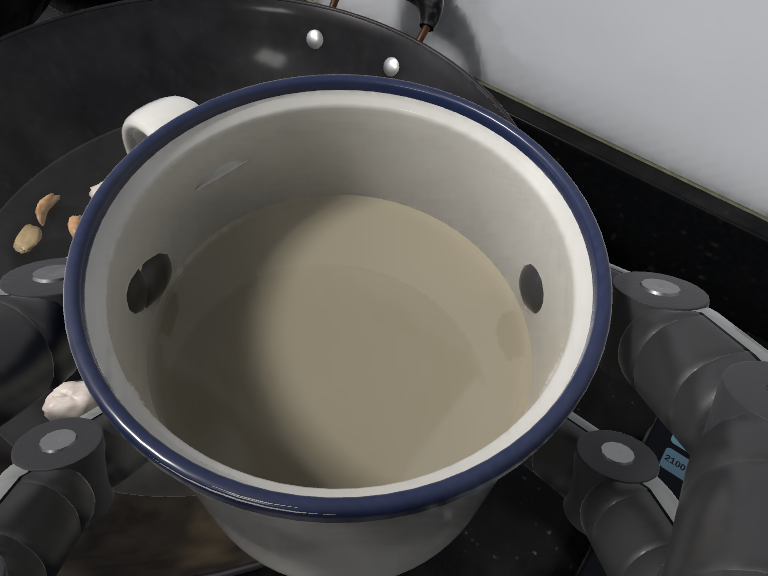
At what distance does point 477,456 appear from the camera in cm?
8.4

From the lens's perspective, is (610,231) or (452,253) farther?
(610,231)

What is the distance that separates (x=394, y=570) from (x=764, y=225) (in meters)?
0.423

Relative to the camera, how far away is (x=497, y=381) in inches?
4.85

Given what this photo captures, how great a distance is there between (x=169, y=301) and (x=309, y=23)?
0.398 meters

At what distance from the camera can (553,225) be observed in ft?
0.366

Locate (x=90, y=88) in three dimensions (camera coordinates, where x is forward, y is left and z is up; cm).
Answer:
(45.4, 22.2, 15.1)

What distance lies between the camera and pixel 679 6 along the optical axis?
38.4 centimetres

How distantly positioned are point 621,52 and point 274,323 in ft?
1.300

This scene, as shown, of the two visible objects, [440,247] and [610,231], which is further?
[610,231]

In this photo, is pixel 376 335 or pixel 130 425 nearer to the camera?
pixel 130 425

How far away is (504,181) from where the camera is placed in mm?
122

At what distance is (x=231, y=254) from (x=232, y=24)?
1.307 ft

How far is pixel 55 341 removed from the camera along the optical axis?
0.091 m

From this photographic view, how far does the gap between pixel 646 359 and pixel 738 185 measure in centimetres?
41.4

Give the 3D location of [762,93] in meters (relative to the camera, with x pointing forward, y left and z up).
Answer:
(0.388, -0.244, 0.125)

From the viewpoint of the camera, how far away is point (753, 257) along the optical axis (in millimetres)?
444

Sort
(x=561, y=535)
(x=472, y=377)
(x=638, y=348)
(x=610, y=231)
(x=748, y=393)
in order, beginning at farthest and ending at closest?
(x=610, y=231)
(x=561, y=535)
(x=472, y=377)
(x=638, y=348)
(x=748, y=393)

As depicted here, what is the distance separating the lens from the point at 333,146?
0.134m

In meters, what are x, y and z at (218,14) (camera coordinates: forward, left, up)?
(0.466, 0.128, 0.212)

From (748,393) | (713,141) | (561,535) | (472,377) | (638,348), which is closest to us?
(748,393)

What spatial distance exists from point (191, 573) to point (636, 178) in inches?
15.83

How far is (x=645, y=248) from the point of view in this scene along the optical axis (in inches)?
19.66
